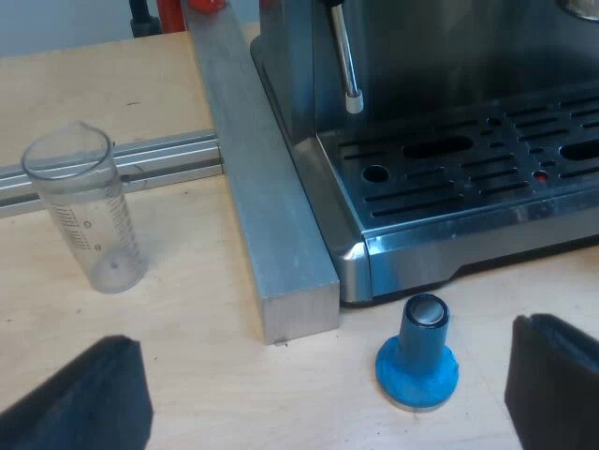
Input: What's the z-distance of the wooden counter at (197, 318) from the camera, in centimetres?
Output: 39 centimetres
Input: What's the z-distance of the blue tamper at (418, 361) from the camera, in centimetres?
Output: 33 centimetres
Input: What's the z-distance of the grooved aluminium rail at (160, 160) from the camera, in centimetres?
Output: 48 centimetres
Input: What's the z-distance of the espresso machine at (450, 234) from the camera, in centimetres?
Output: 37 centimetres
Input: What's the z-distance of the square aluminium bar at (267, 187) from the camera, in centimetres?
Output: 40 centimetres
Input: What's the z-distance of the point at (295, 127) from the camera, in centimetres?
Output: 44 centimetres
